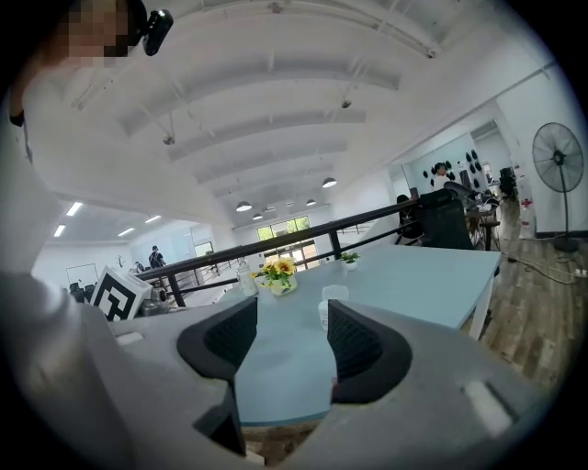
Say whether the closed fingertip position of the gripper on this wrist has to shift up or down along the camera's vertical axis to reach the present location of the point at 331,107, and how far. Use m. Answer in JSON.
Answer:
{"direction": "up", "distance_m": 3.116}

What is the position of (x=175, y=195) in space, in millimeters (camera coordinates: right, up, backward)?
(-3482, 1122, -3411)

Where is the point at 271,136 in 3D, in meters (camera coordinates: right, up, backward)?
(-0.532, 2.571, -3.235)

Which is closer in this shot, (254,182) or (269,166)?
(269,166)

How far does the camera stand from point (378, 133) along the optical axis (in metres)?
2.930

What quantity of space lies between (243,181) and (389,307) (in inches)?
210.31

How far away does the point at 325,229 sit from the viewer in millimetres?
1017

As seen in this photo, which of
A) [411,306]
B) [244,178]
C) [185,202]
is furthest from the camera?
[244,178]

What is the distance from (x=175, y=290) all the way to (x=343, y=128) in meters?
5.008

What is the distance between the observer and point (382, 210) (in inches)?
42.26

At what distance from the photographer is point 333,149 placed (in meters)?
4.284

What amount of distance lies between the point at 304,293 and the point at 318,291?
0.061 metres

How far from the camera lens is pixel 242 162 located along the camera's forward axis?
12.933 ft

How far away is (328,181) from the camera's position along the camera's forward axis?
4339mm

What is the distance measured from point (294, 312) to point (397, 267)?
0.478 meters

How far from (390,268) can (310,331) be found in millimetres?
458

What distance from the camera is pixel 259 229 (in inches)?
269.75

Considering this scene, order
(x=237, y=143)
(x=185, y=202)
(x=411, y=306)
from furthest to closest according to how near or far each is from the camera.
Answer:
(x=185, y=202), (x=237, y=143), (x=411, y=306)

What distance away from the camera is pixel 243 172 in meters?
4.292

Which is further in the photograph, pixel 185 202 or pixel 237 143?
pixel 185 202

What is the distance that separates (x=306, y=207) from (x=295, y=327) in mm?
6873

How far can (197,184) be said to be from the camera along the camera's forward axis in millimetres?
4180

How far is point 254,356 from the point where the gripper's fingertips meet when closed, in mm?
317

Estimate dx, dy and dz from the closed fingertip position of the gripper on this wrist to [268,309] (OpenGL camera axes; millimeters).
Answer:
(-83, -250, -399)

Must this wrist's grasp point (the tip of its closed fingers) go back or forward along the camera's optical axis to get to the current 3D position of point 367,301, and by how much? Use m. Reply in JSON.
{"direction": "forward", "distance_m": 0.275}

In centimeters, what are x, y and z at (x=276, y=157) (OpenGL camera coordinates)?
(-49.7, 243.8, -413.6)

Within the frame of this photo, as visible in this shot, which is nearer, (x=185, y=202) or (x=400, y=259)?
(x=400, y=259)
